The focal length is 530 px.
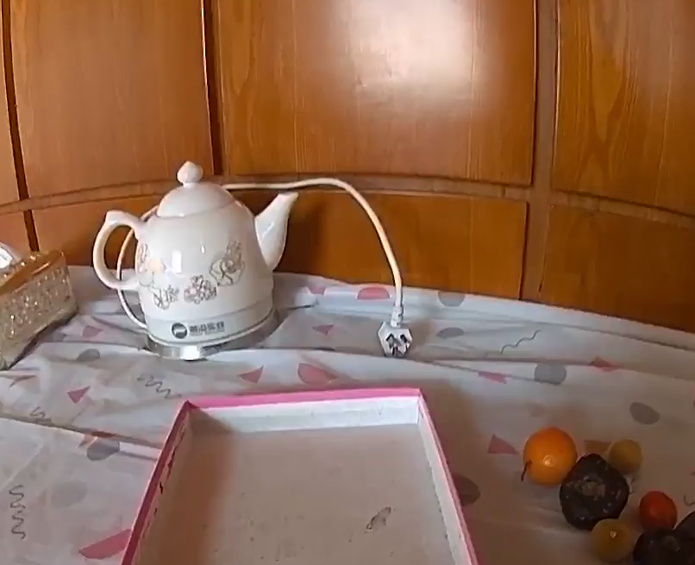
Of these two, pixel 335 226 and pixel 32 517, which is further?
pixel 335 226

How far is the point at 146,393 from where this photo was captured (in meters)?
0.472

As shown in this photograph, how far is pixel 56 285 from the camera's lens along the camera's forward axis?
0.651m

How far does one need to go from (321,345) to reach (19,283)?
0.395m

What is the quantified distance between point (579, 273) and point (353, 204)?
27.3cm

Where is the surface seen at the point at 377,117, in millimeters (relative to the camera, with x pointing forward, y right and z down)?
(588, 33, -191)

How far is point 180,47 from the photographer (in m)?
0.622

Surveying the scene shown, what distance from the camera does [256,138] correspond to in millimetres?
638

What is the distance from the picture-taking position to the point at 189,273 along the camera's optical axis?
517 mm

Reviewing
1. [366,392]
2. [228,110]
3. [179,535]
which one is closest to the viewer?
[179,535]

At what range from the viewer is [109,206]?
0.732 m

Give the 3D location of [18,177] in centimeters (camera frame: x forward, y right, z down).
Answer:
(75.8, -53.8, -21.0)

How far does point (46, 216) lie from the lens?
30.40 inches

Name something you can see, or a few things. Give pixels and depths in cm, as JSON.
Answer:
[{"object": "tissue box", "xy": [5, 319], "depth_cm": 55.8}, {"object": "white ceramic kettle", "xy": [206, 276], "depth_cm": 52.0}, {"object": "shallow pink tray", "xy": [303, 399], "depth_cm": 40.2}]

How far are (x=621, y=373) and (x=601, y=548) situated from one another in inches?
8.75

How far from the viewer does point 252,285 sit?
0.553 meters

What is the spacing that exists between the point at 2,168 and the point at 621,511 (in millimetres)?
967

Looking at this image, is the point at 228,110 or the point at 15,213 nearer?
the point at 228,110
